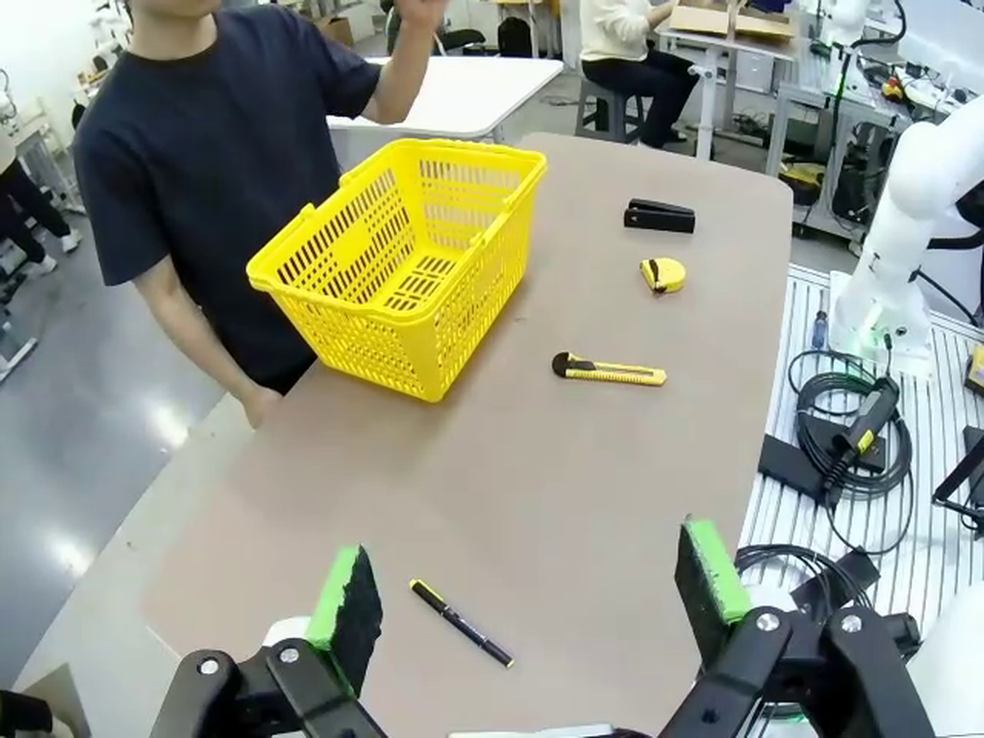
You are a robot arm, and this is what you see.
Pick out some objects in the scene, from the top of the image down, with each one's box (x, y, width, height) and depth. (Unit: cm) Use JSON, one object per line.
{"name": "white table", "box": [658, 28, 145, 132], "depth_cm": 183.2}
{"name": "white table", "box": [327, 57, 236, 112], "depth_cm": 138.9}
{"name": "gray stool", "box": [575, 78, 69, 65], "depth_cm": 270.3}
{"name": "yellow plastic basket", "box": [248, 140, 298, 261], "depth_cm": 84.5}
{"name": "black stapler", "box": [624, 198, 71, 36], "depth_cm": 87.8}
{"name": "yellow tape measure", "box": [640, 257, 46, 37], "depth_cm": 77.9}
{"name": "yellow utility knife", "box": [552, 352, 115, 35], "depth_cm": 70.1}

